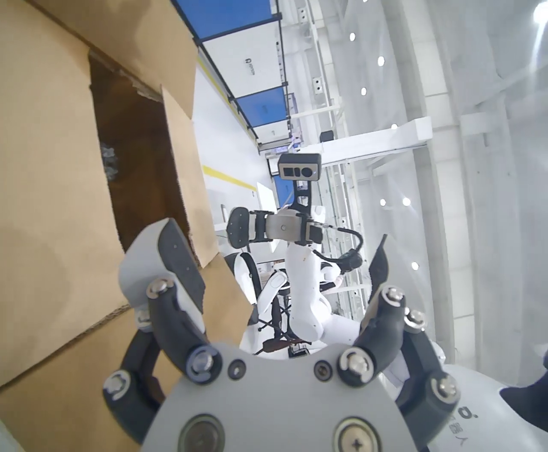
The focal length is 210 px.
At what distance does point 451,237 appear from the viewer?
386.0cm

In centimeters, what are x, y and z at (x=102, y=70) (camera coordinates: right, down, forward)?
(-18.5, -16.2, 19.5)

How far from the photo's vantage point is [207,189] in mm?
2301

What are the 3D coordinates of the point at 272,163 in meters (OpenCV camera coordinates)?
(-0.230, -1.891, 6.181)

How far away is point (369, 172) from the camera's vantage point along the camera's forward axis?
18.514ft

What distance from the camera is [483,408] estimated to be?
0.245 meters

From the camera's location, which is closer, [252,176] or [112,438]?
[112,438]

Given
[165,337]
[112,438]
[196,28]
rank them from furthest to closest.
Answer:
1. [196,28]
2. [112,438]
3. [165,337]

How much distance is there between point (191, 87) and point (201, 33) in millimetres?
3005

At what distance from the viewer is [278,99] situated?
383.7 cm

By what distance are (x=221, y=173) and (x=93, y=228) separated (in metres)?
2.801

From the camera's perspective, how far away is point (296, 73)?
193.10 inches

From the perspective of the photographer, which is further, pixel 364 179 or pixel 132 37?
pixel 364 179

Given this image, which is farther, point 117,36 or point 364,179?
point 364,179

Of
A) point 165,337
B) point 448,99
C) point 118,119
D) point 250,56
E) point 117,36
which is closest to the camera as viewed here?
point 165,337

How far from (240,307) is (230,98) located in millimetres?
4210

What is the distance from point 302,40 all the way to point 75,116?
246.93 inches

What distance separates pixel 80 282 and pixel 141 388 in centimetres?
10.6

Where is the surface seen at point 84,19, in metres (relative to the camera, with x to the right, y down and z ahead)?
(-0.165, -0.175, 0.147)

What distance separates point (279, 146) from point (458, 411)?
6135 mm

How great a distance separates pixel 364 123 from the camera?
16.742 ft

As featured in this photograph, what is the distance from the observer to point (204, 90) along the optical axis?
262.8cm

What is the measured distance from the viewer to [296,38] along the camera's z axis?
181.33 inches
